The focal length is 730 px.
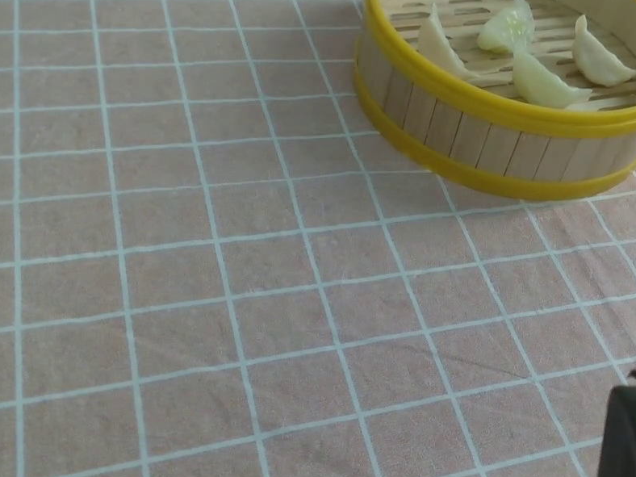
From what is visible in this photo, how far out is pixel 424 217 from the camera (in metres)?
0.452

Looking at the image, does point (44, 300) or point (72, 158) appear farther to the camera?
point (72, 158)

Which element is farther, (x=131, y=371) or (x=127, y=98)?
(x=127, y=98)

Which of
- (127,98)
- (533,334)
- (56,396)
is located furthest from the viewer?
(127,98)

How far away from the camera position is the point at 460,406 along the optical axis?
1.192 feet

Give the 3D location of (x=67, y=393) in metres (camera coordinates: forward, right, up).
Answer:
(0.343, -0.112, -0.070)

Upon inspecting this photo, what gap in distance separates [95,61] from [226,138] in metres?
0.109

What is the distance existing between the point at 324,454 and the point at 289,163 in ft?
0.649

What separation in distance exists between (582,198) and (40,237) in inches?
13.36

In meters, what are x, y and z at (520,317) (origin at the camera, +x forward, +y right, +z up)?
(0.410, 0.117, -0.046)

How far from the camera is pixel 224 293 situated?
0.392 meters

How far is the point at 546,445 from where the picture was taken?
354 mm

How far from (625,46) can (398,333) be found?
1.004 feet

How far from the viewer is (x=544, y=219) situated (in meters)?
0.471

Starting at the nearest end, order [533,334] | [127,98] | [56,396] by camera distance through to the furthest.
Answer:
[56,396] → [533,334] → [127,98]

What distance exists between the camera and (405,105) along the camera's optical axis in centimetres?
45.8

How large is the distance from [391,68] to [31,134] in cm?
21.7

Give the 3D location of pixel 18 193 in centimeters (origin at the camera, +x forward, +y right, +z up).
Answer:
(42.1, -16.1, 2.4)

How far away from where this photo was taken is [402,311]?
39.9cm

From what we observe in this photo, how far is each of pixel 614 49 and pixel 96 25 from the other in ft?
1.230

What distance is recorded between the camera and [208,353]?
1.202 ft

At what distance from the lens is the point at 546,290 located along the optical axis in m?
0.428

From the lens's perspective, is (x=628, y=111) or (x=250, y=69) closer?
(x=628, y=111)
